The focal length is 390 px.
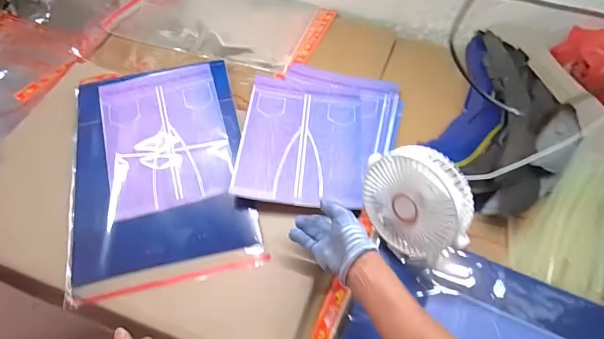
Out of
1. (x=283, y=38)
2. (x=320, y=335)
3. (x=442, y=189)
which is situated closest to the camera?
(x=442, y=189)

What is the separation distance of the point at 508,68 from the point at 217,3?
667 millimetres

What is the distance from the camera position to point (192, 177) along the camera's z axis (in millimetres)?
652

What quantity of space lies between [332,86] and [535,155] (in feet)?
1.27

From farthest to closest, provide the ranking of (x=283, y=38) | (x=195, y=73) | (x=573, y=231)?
(x=283, y=38), (x=195, y=73), (x=573, y=231)

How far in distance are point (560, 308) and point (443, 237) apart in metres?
0.22

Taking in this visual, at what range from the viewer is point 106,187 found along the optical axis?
0.64 m

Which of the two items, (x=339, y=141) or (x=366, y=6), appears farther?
(x=366, y=6)

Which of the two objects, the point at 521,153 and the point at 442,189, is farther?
the point at 521,153

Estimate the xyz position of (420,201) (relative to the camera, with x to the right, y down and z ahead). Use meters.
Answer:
(0.153, 0.041, 0.499)

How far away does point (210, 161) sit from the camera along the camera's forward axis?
0.67 m

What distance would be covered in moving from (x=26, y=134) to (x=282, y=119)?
0.46 metres

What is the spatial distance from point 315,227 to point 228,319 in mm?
181

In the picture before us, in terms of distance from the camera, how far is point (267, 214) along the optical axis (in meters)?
0.62

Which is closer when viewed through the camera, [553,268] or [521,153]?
[553,268]

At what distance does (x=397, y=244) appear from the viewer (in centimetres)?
54.9

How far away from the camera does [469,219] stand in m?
0.49

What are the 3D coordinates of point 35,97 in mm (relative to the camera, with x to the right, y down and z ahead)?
(-528, -143, 766)

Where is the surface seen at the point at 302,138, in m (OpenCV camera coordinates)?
(0.001, -0.057, 0.696)

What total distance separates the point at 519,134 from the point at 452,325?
1.178 ft

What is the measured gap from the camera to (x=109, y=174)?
2.112 feet

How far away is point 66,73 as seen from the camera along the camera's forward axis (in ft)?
2.59

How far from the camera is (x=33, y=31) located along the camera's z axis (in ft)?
2.98
